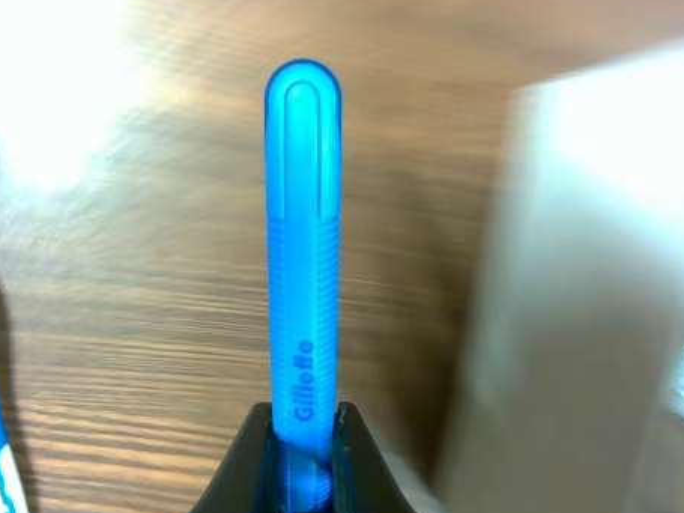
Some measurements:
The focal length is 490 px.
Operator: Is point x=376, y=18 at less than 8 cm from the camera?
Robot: No
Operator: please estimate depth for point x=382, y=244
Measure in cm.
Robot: 20.1
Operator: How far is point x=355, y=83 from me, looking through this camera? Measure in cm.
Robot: 18.8
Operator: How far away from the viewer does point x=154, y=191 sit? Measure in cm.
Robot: 18.1
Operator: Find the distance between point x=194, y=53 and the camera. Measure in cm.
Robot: 17.5
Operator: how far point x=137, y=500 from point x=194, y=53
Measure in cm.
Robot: 18.3
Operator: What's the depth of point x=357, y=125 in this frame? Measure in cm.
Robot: 19.1
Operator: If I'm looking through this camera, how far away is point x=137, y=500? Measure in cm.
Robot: 20.1
